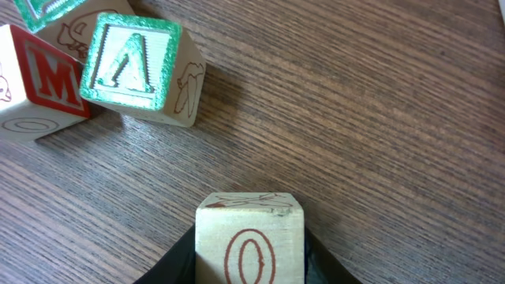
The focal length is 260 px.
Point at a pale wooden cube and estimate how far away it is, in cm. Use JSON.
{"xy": [249, 235], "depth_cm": 7.4}
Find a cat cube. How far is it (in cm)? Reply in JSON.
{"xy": [144, 72], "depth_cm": 8.3}
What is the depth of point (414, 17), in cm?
10.7
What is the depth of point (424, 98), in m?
0.103
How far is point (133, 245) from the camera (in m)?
0.106
